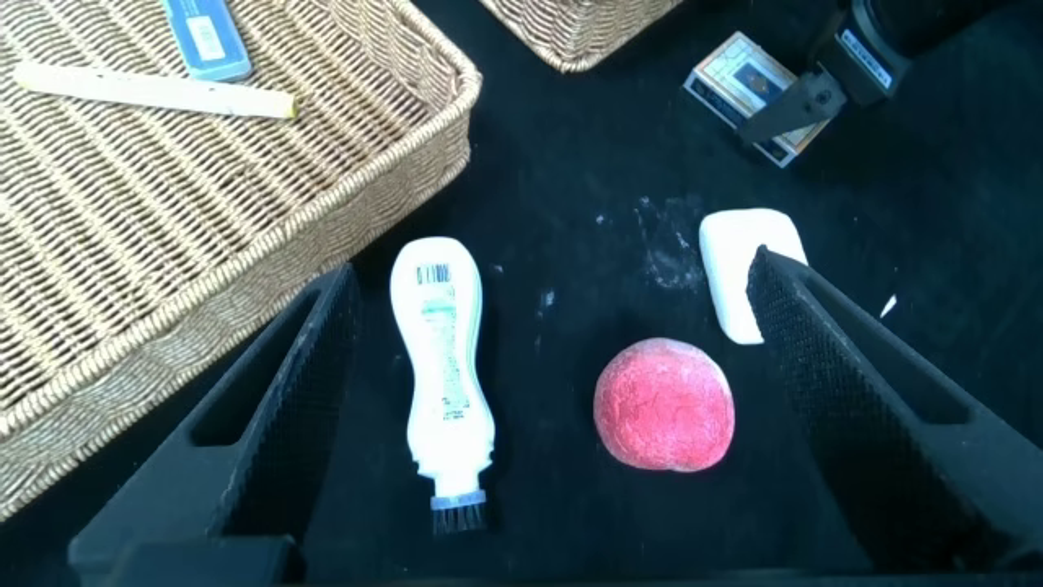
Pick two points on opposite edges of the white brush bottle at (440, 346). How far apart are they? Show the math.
Physical span ~ 13.7 cm
Edges: (430, 237), (456, 508)
Span in the image = sqrt((456 - 430)**2 + (508 - 237)**2) = 272 px
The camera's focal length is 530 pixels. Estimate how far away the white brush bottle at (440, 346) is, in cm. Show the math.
Distance from the camera = focal length * physical span / span in the image = 530 * 13.7 / 272 = 26.7 cm
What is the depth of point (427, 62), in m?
0.308
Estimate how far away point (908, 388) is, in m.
0.083
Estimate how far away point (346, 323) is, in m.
0.111
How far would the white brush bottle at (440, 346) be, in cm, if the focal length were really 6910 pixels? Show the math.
Distance from the camera = focal length * physical span / span in the image = 6910 * 13.7 / 272 = 348.0 cm
